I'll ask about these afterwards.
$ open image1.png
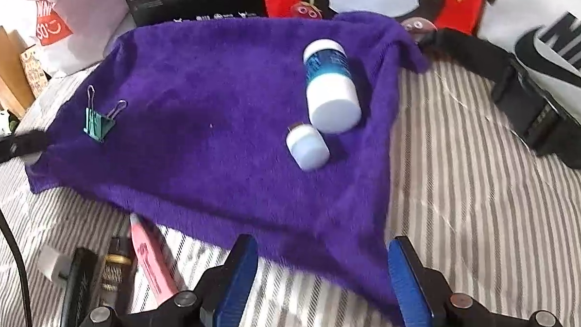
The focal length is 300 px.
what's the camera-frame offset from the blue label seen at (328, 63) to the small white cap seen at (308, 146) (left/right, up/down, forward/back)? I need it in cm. 1.3 centimetres left, 6.4 centimetres down and 2.5 centimetres back.
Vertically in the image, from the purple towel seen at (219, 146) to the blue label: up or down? Up.
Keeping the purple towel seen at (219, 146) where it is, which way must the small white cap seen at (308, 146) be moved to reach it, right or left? Left.
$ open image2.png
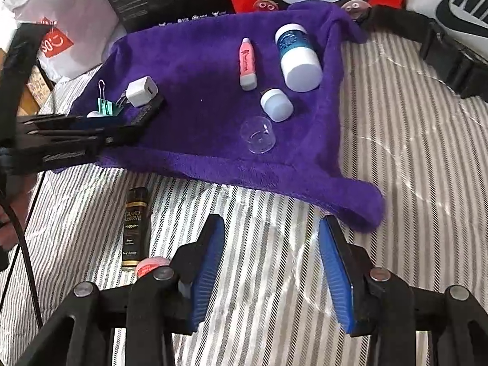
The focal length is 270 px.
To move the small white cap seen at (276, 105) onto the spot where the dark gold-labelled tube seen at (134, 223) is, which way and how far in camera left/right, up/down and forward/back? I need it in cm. 12.6 centimetres left, 10.4 centimetres down and 1.5 centimetres back.
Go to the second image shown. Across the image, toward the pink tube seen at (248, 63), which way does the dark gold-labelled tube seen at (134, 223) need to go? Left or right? Right.
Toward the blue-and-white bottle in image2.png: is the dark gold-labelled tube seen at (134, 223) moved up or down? Up.
